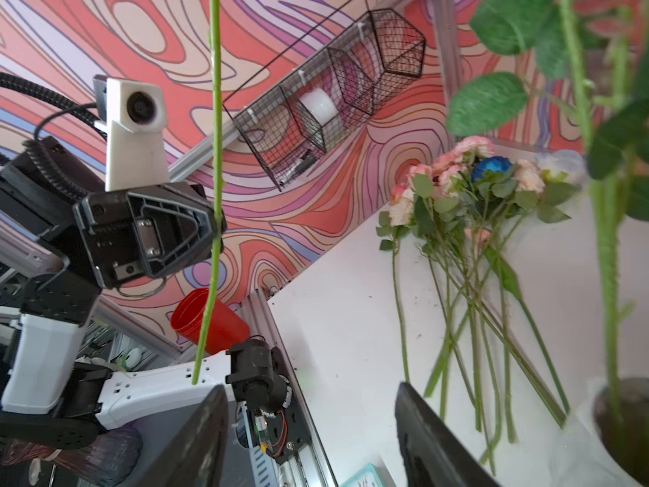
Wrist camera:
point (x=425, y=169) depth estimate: 0.604 metres.
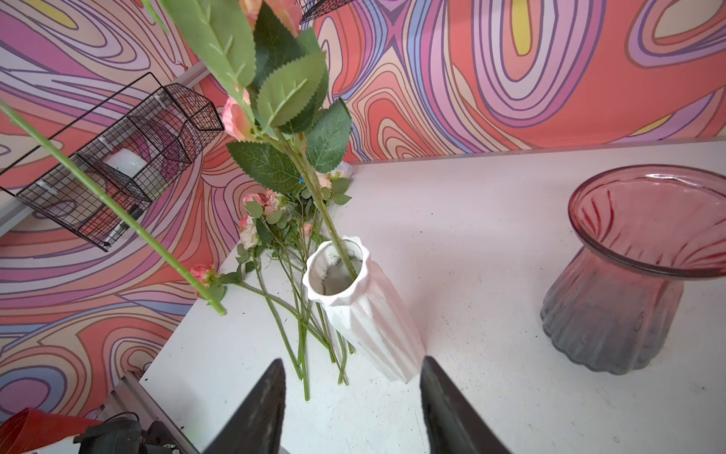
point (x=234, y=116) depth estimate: 0.198 metres.
